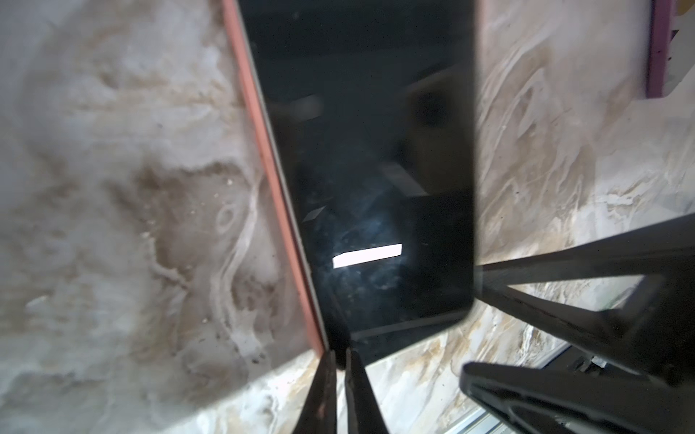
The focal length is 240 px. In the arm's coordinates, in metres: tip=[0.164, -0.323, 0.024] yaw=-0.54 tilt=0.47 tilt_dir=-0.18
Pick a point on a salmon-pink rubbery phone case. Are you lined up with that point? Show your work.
Salmon-pink rubbery phone case: pixel (269, 158)
Going straight down, the gripper lands at: (325, 341)
Error right in the picture ≈ -0.018 m
Error up in the picture ≈ 0.073 m
Picture right, in the arm's axes = (cos(yaw), sin(yaw)) = (cos(-0.54), sin(-0.54)) = (0.858, -0.514)
Picture up, in the arm's axes = (-sin(yaw), cos(yaw)) = (0.514, 0.858)
Move = error right × picture right + error up × picture up = -0.018 × (0.858, -0.514) + 0.073 × (0.514, 0.858) = (0.022, 0.072) m
Target = tip + move = (0.164, -0.323) + (0.022, 0.072) = (0.186, -0.251) m
Length of the move = √(0.022² + 0.072²) = 0.075 m
Lined up (within 0.02 m)? 0.075 ≥ 0.02, so no
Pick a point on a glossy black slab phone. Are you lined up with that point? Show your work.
Glossy black slab phone: pixel (375, 150)
Going straight down, the gripper lands at: (325, 341)
Error right in the picture ≈ 0.016 m
Error up in the picture ≈ 0.075 m
Picture right, in the arm's axes = (cos(yaw), sin(yaw)) = (cos(-0.54), sin(-0.54)) = (0.858, -0.514)
Picture up, in the arm's axes = (-sin(yaw), cos(yaw)) = (0.514, 0.858)
Move = error right × picture right + error up × picture up = 0.016 × (0.858, -0.514) + 0.075 × (0.514, 0.858) = (0.052, 0.056) m
Target = tip + move = (0.164, -0.323) + (0.052, 0.056) = (0.216, -0.267) m
Length of the move = √(0.052² + 0.056²) = 0.076 m
Lined up (within 0.02 m)? 0.076 ≥ 0.02, so no
